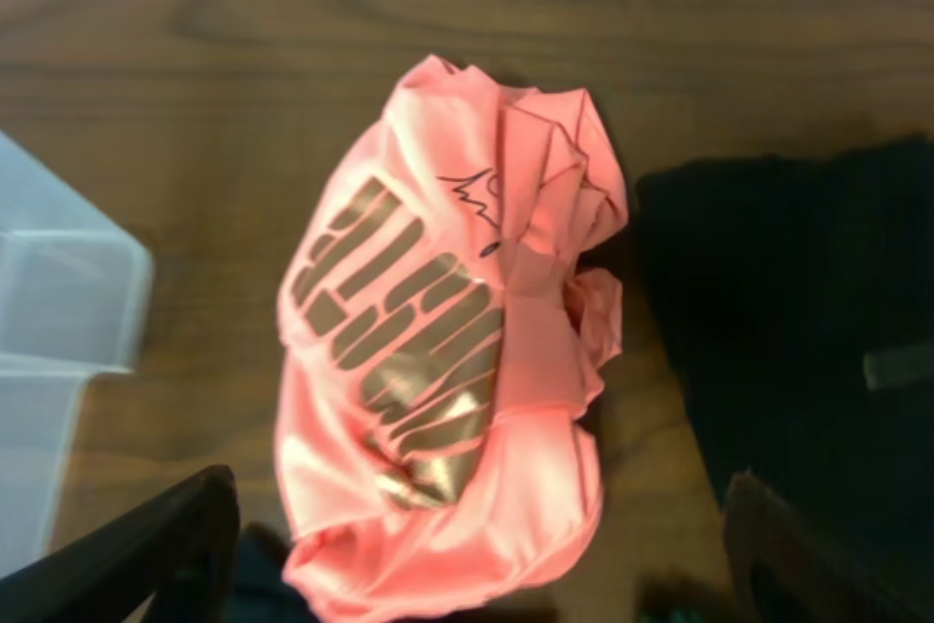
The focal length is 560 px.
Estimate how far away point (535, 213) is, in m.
0.234
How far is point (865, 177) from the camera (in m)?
0.218
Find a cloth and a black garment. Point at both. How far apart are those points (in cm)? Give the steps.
Cloth: pixel (452, 327), depth ≈ 21.2 cm
Black garment: pixel (820, 262), depth ≈ 21.4 cm
Gap in the image plane ≈ 14.3 cm
Depth gap = 21.4 - 21.2 = 0.2 cm
Total distance = √(gap in the image plane² + depth gap²) = √(14.3² + 0.2²) = 14.3 cm
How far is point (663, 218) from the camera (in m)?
0.238
